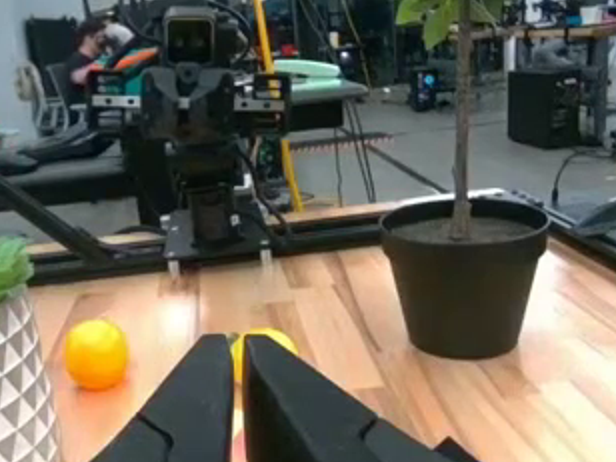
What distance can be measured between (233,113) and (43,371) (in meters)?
0.293

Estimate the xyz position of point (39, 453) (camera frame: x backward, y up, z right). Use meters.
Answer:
(-0.365, -0.134, -0.161)

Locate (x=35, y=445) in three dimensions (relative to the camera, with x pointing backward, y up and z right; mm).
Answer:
(-361, -127, -161)

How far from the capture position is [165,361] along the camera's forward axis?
53.6 centimetres

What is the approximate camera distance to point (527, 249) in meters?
0.479

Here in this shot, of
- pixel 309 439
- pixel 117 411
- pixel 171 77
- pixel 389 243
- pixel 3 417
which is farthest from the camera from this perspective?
pixel 171 77

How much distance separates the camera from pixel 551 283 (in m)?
0.646

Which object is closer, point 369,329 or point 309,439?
point 309,439

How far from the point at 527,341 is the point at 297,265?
0.273 metres

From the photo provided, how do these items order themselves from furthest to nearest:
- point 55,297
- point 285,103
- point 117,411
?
point 55,297 → point 285,103 → point 117,411

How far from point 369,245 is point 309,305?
181 mm

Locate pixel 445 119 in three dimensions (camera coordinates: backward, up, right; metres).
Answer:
(-5.078, 0.818, 0.969)

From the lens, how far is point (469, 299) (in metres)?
0.490

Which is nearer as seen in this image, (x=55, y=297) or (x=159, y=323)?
(x=159, y=323)

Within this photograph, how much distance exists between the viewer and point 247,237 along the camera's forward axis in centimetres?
76.6

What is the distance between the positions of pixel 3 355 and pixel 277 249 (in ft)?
1.508

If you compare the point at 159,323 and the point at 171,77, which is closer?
the point at 171,77

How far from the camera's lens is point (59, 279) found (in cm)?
74.2

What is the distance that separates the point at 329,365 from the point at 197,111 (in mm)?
230

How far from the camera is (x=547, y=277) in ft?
2.174

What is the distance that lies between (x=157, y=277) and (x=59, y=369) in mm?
221

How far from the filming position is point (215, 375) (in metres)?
0.086

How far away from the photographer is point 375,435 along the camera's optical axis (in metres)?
0.073
